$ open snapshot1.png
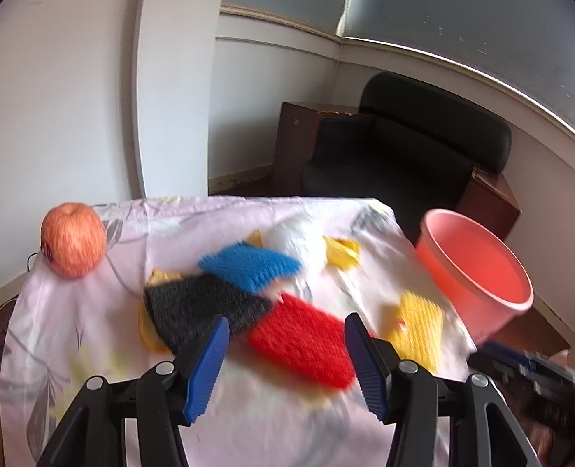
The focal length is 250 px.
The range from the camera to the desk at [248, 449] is twelve centimetres.
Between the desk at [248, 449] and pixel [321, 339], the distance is ten centimetres.
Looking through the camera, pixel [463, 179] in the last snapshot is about ninety centimetres away.
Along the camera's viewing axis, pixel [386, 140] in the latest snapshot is one hundred nine centimetres out.
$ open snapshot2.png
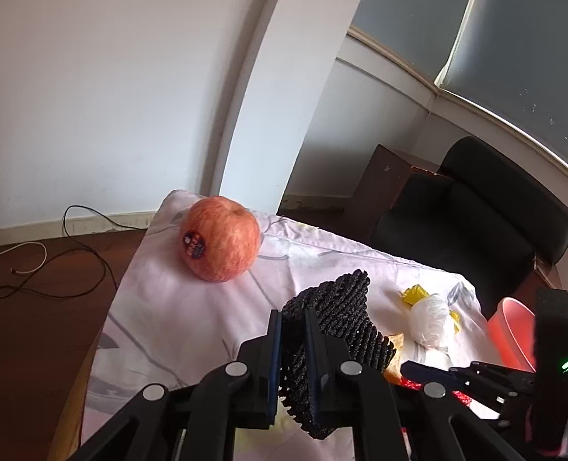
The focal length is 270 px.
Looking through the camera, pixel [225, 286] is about twenty-six centimetres away.
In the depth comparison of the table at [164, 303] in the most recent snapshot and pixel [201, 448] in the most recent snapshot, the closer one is pixel [201, 448] in the most recent snapshot.
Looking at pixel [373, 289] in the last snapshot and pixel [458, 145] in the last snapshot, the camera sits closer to pixel [373, 289] in the last snapshot.
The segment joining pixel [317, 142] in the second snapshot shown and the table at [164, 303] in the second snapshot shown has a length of one hundred twenty-two centimetres.
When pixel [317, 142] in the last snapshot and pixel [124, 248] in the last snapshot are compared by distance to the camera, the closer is pixel [124, 248] in the last snapshot.
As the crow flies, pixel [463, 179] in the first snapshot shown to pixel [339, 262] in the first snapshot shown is ninety-eight centimetres.
